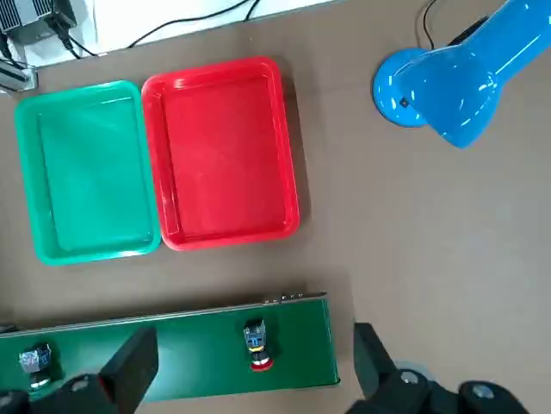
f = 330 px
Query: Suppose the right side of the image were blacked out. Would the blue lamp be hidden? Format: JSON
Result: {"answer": "yes"}
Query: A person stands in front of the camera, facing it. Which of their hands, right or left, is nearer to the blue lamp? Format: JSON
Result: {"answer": "left"}
